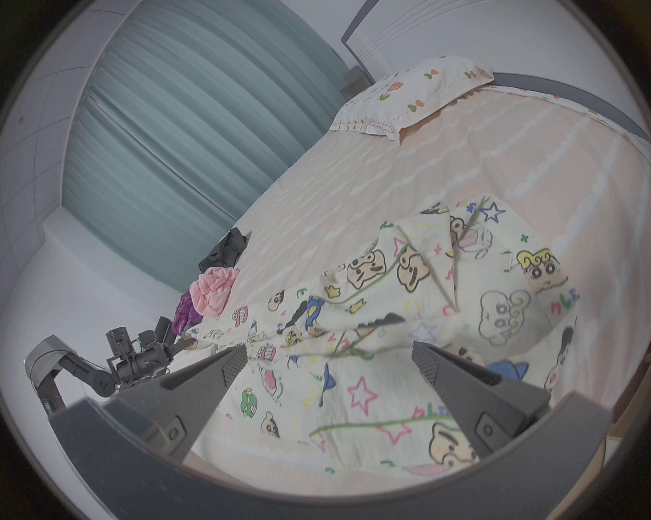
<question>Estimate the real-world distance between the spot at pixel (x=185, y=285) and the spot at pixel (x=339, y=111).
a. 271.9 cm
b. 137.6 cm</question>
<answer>a</answer>
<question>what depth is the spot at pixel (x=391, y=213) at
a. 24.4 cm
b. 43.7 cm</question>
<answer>a</answer>
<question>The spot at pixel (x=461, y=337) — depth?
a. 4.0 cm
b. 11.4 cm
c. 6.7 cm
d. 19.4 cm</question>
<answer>b</answer>
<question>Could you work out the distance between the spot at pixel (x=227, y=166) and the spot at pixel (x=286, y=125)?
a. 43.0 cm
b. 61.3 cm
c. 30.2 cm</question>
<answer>b</answer>
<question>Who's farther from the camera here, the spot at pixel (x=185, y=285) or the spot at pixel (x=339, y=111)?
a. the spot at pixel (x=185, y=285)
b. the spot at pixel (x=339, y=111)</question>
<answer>a</answer>
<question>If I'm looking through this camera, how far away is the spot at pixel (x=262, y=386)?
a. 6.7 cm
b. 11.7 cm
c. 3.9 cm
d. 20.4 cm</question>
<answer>d</answer>
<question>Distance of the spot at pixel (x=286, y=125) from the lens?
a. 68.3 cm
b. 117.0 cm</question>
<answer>b</answer>
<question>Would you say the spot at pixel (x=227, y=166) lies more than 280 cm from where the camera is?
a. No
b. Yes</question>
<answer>a</answer>
